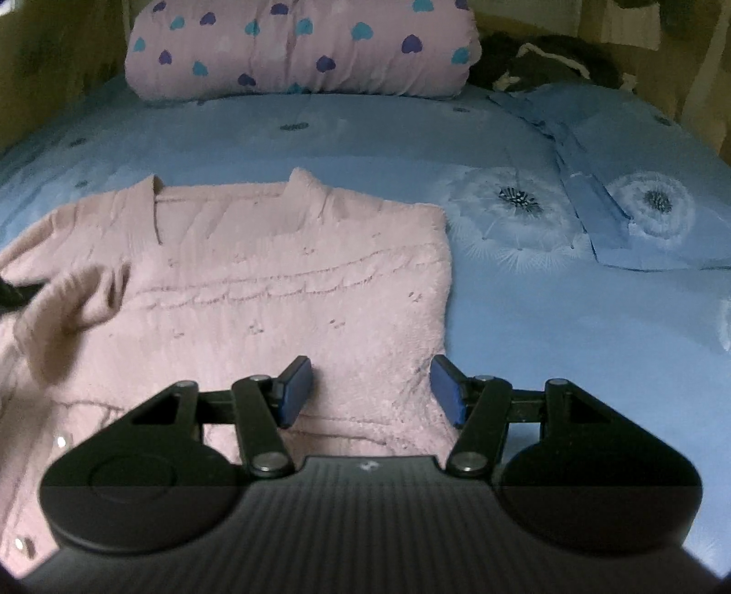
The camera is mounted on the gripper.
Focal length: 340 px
**Question:** Tell which is farther away: the folded blue cover at (639, 205) or the bed at (526, 296). Tell me briefly.
**Answer:** The more distant is the folded blue cover.

**Question:** Tell which is farther away: the point at (414, 113) or the pink knit sweater at (283, 283). Tell me briefly.
**Answer:** The more distant is the point at (414, 113).

**Question:** Tell which is farther away: the point at (286, 136) or the point at (594, 280). Tell me briefly.
**Answer:** The more distant is the point at (286, 136).

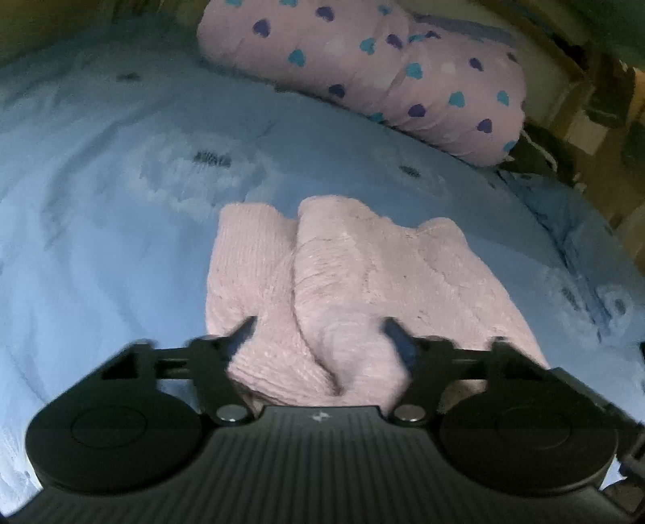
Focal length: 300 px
**Question:** Tell which is farther away: the point at (412, 448) or the blue bedsheet at (120, 201). Tell me briefly.
**Answer:** The more distant is the blue bedsheet at (120, 201).

**Question:** Tell which is farther away: the point at (534, 128) or the point at (90, 276). Tell me briefly.
**Answer:** The more distant is the point at (534, 128).

**Question:** Tell which is farther away: the point at (434, 479) or the point at (85, 357). Tell me briefly.
**Answer:** The more distant is the point at (85, 357).

